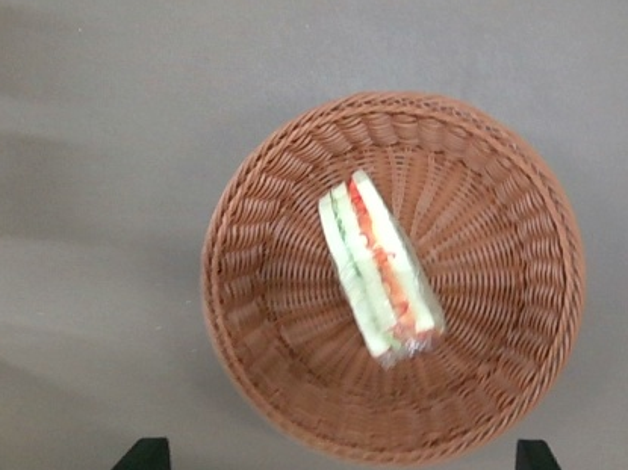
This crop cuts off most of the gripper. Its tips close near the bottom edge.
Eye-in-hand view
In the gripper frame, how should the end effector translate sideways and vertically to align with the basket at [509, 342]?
right 4.5 in, then down 2.8 in
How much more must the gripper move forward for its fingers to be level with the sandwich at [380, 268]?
9.6 in
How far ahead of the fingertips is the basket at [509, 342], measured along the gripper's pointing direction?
12.7 in
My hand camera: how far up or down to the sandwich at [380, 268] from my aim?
up 0.3 in
